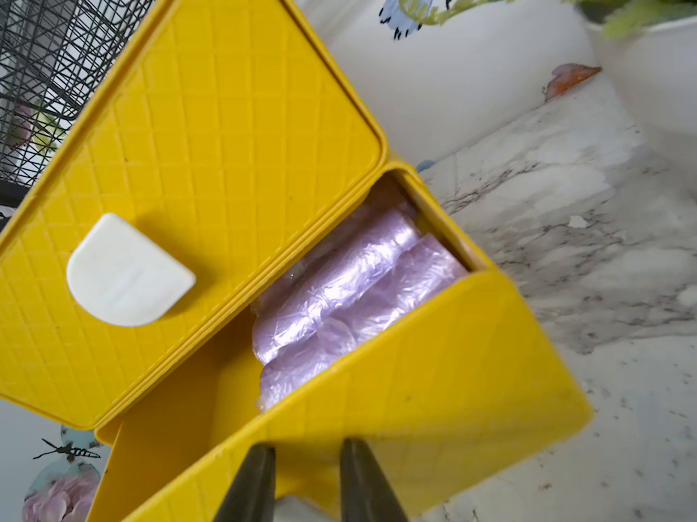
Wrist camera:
[request] Tell me whether the spot at column 601, row 510 is closer to the camera than the spot at column 563, row 200. Answer yes or no.
[reply] Yes
[request] Which is at less depth: the spot at column 645, row 474 or the spot at column 70, row 472?
[reply] spot at column 645, row 474
[request] Tell me the distance from the viewpoint to the spot at column 46, row 392. Measure in millimetres.
[reply] 135
[request] Camera-to-spot at column 153, row 215 range? Measure in millimetres.
[reply] 111
[request] Find the distance between the spot at column 673, row 354 and the camera. Measure in millimetres.
[reply] 180
